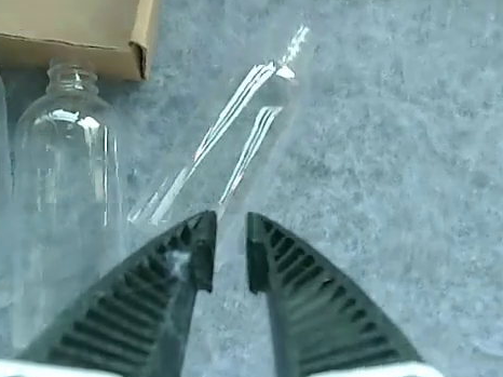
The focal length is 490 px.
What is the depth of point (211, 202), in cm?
21.2
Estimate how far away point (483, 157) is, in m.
0.235
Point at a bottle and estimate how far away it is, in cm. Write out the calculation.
Location: (67, 198)
Edges: (15, 204), (121, 206)
Span in pixels = √((121 - 15)² + (206 - 204)²) = 106 px
True span ≈ 4.2 cm
Distance = focal length · true span / span in pixels = 490 · 4.2 / 106 = 19.4 cm
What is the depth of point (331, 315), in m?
0.090
